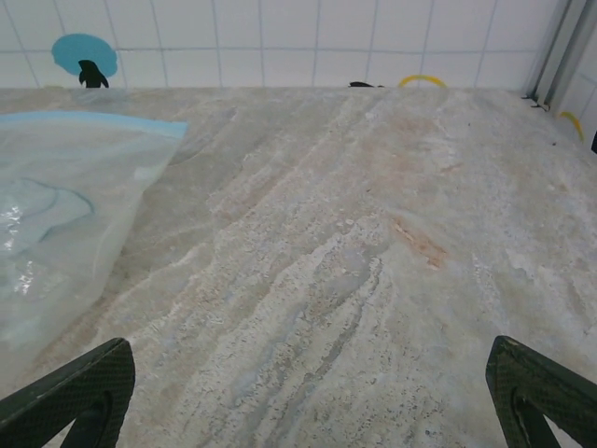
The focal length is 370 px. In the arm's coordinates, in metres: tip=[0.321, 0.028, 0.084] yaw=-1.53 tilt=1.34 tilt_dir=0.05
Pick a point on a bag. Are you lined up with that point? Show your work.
Bag: pixel (77, 170)
Spot straight below the gripper: below the picture
Error right in the picture: about -0.206 m
Error up in the picture: about 0.225 m
Picture right, in the arm's axes = (cos(yaw), sin(yaw)) = (cos(-1.53), sin(-1.53)) = (0.041, -0.999)
Picture up, in the arm's axes = (-sin(yaw), cos(yaw)) = (0.999, 0.041)
Move = error right * picture right + error up * picture up = -0.206 * (0.041, -0.999) + 0.225 * (0.999, 0.041) = (0.216, 0.215) m
Goal = tip + move = (0.321, 0.028) + (0.216, 0.215) = (0.537, 0.243) m
Length of the move = sqrt(0.216^2 + 0.215^2) = 0.305 m
Lined up (within 0.02 m)? 0.305 >= 0.02, so no
